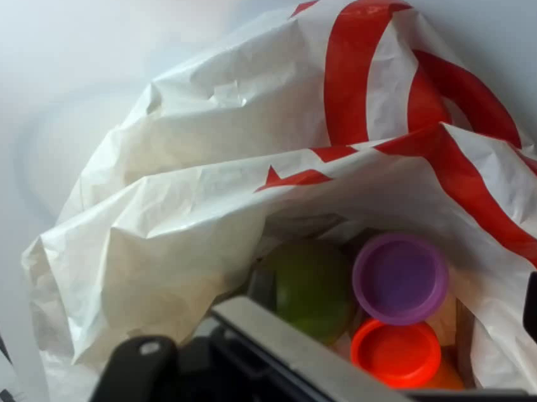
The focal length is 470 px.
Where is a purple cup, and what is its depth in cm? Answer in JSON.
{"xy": [398, 271], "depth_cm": 24.5}
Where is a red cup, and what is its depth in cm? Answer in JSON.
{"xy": [393, 350], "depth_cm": 26.9}
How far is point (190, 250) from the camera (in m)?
0.21
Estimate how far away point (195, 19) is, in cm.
26.6
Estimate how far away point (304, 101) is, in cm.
24.0
